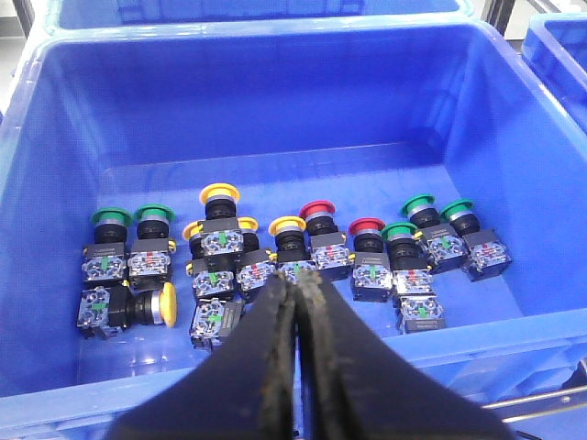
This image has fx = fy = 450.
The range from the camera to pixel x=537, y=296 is 40.3 cm.
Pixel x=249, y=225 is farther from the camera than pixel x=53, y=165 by 7.2 cm.
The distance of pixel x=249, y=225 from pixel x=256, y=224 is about 0.8 cm.
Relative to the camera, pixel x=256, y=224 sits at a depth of 45.0 cm.
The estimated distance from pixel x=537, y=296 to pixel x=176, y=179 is 38.1 cm.
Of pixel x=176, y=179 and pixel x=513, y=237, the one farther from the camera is pixel x=176, y=179.
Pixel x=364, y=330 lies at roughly 8.9 cm from the camera.
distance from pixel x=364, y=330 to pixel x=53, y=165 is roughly 35.8 cm
